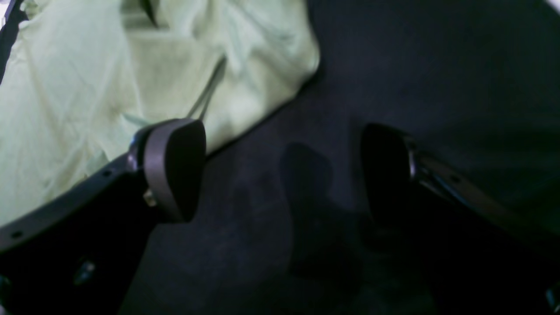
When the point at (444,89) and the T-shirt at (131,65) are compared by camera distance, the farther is the T-shirt at (131,65).
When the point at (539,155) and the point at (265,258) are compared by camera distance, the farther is the point at (265,258).
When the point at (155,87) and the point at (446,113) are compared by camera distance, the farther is the point at (155,87).
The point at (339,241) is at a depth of 15.6 cm.
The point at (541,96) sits 11.5 cm from the camera.
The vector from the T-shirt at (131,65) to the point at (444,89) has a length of 22.2 cm.
